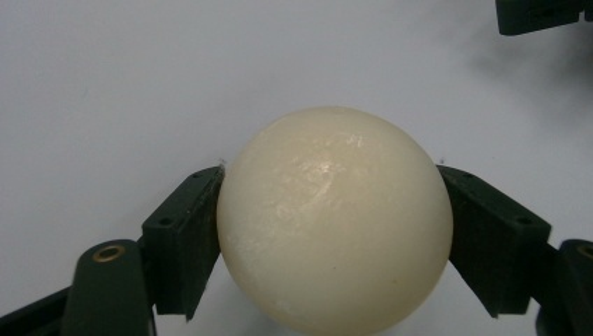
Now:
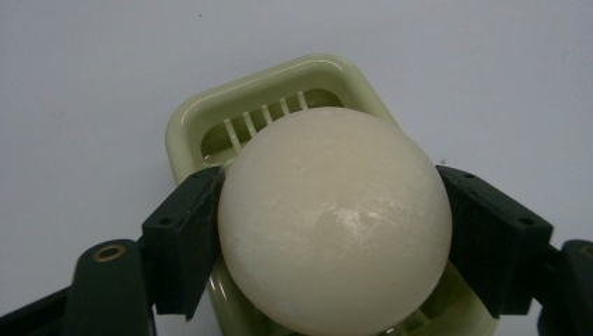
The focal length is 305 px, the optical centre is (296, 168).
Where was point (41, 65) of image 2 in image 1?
out of view
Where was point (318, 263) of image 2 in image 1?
moved
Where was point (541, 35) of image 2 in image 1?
[68, 83]
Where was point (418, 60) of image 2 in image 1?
out of view
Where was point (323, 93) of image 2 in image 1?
out of view
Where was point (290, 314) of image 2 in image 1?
moved
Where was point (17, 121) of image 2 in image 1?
out of view
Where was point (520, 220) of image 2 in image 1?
on the gripper
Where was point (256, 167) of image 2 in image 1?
moved
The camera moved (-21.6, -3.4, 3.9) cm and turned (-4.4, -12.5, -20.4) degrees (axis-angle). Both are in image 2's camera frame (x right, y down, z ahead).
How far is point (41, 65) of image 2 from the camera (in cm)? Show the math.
In image 1: out of view, so can't triangulate
Estimated depth ≈ 17.3 cm
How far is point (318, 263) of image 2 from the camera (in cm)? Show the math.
In image 1: it moved, so can't triangulate
Estimated depth ≈ 6.8 cm
